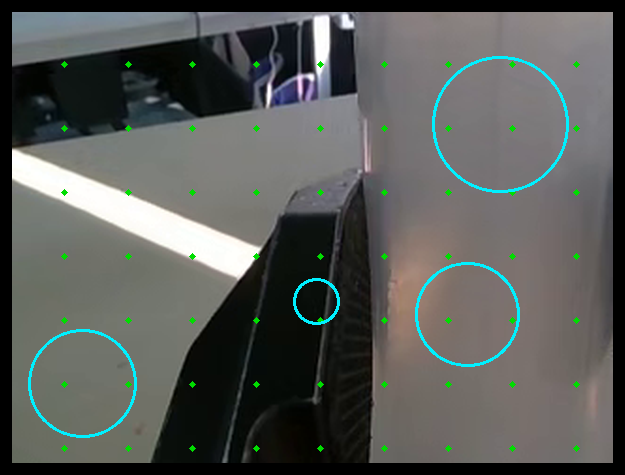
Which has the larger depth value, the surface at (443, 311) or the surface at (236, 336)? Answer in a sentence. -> Comparing the surface at (443, 311) with the surface at (236, 336), the object at greater depth is the surface at (443, 311).
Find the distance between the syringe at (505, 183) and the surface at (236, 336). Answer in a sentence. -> Measured in 3D, the distance from the syringe at (505, 183) to the surface at (236, 336) is 3.3 centimeters.
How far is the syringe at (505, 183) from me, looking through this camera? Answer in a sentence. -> Looking through the camera, the syringe at (505, 183) is about 8.0 centimeters away.
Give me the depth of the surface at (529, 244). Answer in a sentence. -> Measured from the camera, the surface at (529, 244) is 8.2 centimeters away.
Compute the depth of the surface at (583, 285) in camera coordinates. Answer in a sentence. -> Along the camera's viewing axis, the surface at (583, 285) is 8.5 centimeters out.
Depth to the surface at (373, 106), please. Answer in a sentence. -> The distance from the camera to the surface at (373, 106) is 8.6 centimeters.
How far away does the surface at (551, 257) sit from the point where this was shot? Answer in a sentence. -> The surface at (551, 257) appears at a camera distance of 8.3 centimeters.
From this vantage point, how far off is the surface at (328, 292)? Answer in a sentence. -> From the lens, the surface at (328, 292) is about 7.1 centimeters away.
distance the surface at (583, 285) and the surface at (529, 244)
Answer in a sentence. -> The Euclidean distance from the surface at (583, 285) to the surface at (529, 244) measures 0.9 centimeters.
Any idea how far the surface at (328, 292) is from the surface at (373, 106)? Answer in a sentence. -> The straight-line distance between the surface at (328, 292) and the surface at (373, 106) is 2.6 centimeters.
